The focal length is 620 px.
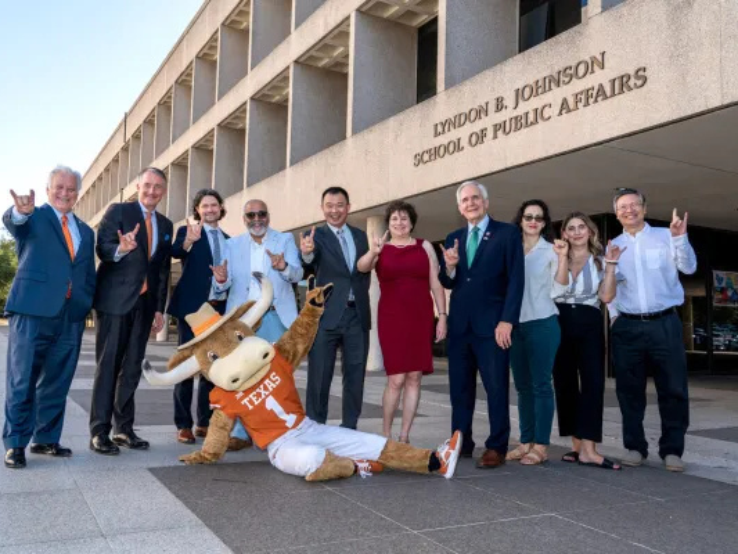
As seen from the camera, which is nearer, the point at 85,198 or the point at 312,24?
the point at 312,24

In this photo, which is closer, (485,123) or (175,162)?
(485,123)

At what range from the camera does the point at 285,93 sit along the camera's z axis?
18997 millimetres

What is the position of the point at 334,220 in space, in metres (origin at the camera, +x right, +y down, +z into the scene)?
(-0.28, -0.46, 5.08)

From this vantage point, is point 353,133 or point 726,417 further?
point 353,133

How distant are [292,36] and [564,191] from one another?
9.13m

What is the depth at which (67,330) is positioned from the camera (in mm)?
4617

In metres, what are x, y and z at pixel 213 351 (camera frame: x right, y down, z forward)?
(-1.07, 0.51, 4.28)

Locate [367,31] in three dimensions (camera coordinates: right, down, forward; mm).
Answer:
(-34, -5657, 14338)

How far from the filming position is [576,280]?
5037 millimetres

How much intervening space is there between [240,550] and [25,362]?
246cm

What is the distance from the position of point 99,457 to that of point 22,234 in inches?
67.5

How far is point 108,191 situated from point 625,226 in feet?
135

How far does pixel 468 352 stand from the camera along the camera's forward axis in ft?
16.2

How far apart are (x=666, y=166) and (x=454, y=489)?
749 centimetres

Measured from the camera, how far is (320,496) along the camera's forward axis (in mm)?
3723

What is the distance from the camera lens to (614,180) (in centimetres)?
1047

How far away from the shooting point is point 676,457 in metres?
4.88

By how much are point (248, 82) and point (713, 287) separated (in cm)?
1442

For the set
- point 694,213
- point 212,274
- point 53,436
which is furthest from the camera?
point 694,213

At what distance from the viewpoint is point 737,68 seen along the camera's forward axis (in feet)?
22.4

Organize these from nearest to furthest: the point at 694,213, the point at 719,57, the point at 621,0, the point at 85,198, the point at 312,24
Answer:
the point at 719,57 → the point at 621,0 → the point at 694,213 → the point at 312,24 → the point at 85,198

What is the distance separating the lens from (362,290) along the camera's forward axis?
16.9 feet
